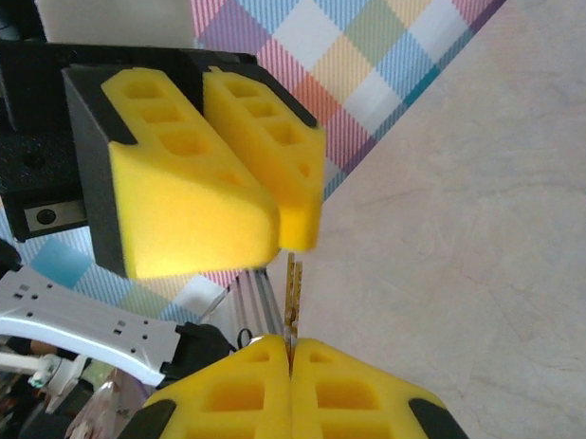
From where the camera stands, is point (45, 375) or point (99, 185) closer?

Point (99, 185)

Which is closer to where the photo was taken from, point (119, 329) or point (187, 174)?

Point (187, 174)

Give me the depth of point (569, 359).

27 centimeters

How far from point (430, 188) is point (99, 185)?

46 centimeters

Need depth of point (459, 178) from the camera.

46 centimeters

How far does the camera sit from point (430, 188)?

49 centimeters

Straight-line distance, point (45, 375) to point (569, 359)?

141 centimeters

